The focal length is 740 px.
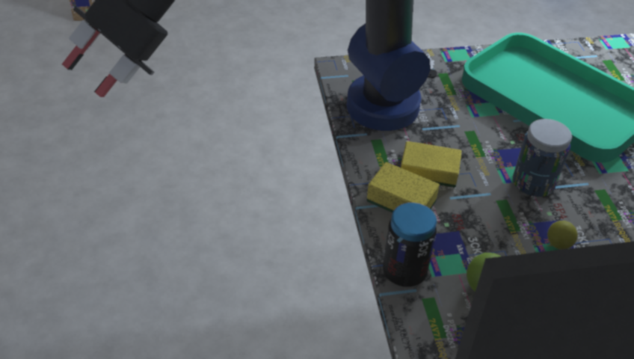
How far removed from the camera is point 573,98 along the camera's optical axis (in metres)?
1.353

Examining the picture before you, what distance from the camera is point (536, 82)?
4.539ft

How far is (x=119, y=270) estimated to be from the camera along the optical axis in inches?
74.75

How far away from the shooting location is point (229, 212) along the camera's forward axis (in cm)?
205.1

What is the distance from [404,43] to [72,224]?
3.928 ft

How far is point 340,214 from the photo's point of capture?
80.97 inches

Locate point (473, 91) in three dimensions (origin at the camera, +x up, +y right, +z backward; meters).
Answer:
(0.161, 0.288, -1.359)

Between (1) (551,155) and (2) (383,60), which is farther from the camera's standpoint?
(2) (383,60)

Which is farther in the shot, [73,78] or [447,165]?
[73,78]

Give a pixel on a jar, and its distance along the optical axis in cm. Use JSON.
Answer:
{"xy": [542, 157], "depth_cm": 111.3}

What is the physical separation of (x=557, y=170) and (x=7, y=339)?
131.8 centimetres

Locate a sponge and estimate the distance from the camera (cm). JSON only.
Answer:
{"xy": [432, 162], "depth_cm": 118.0}

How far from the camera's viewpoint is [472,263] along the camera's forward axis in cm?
102.2

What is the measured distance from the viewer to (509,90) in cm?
136.4

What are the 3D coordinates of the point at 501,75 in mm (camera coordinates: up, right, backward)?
(197, 348, -1397)

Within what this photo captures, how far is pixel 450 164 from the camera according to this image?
3.864ft

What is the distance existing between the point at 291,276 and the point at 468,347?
1.284 m

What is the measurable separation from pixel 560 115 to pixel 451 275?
43.2 cm

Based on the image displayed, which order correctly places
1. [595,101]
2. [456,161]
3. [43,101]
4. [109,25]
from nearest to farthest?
[109,25] < [456,161] < [595,101] < [43,101]
